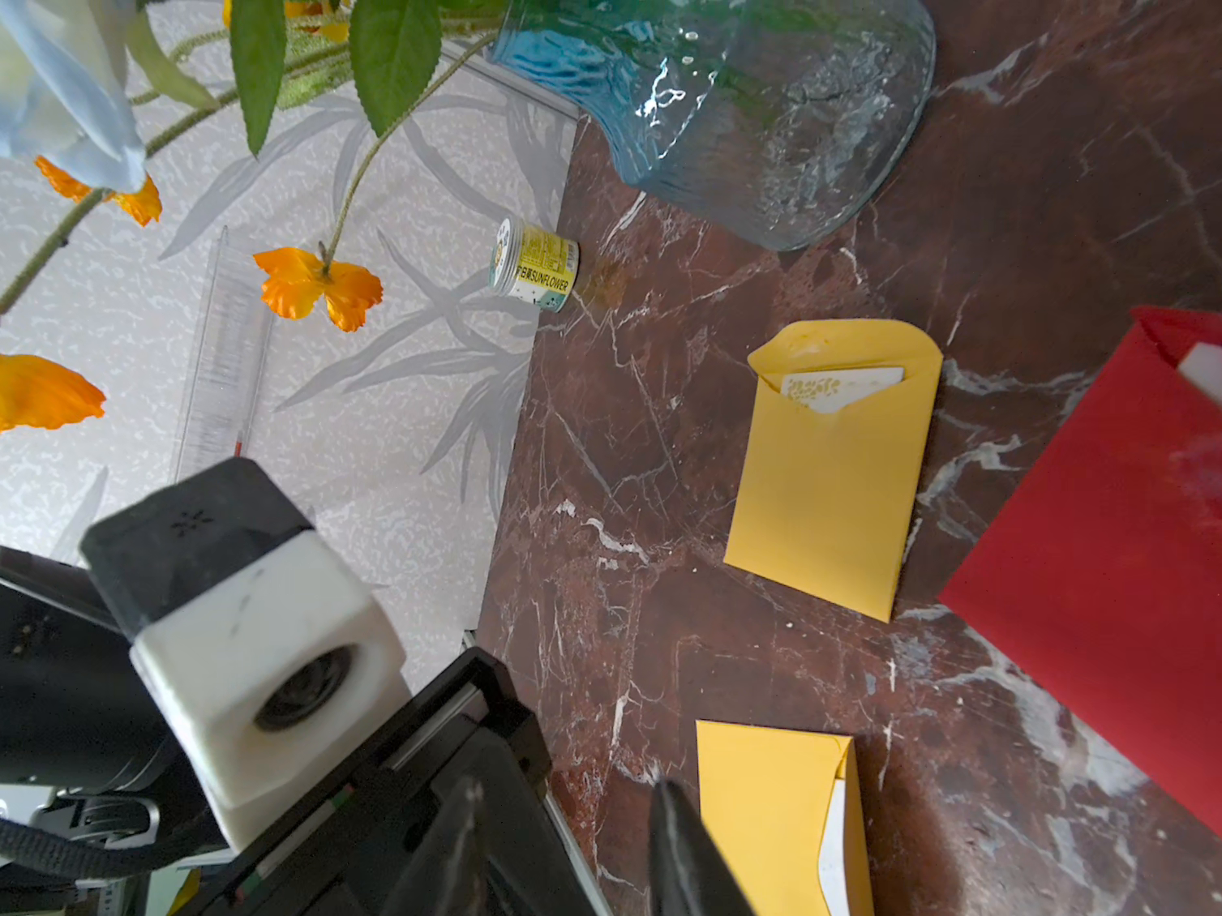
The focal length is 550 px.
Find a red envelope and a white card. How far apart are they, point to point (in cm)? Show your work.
Red envelope: at (1156, 577), depth ≈ 16.6 cm
White card: at (826, 388), depth ≈ 28.7 cm
Difference across the image ≈ 8.5 cm
Depth difference = 28.7 - 16.6 = 12.1 cm
Total distance = √(difference across the image² + depth difference²) = √(8.5² + 12.1²) = 14.8 cm
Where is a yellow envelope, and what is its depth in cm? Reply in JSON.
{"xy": [832, 469], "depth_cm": 27.7}
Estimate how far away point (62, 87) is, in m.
0.12
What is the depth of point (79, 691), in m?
0.15
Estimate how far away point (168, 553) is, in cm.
8.9
